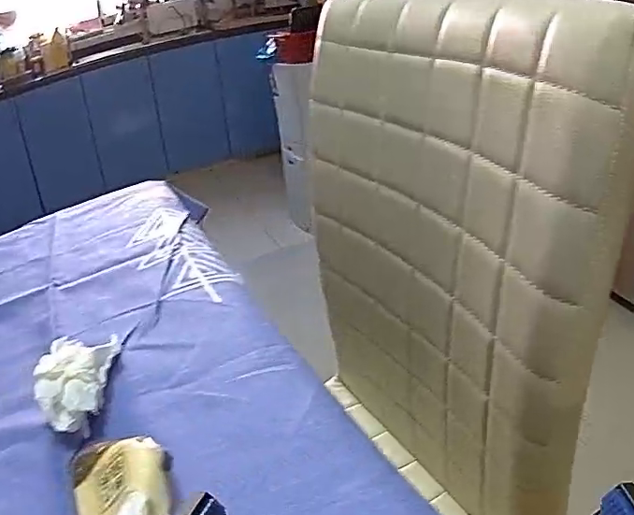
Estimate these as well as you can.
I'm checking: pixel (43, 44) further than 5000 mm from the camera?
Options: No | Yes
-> No
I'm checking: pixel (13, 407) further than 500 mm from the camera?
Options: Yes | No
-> No
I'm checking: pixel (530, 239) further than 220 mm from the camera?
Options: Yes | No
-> Yes
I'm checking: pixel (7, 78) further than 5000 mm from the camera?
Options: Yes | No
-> No
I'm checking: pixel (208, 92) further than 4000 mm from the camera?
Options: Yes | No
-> No
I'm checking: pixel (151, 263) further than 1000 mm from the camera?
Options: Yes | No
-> No
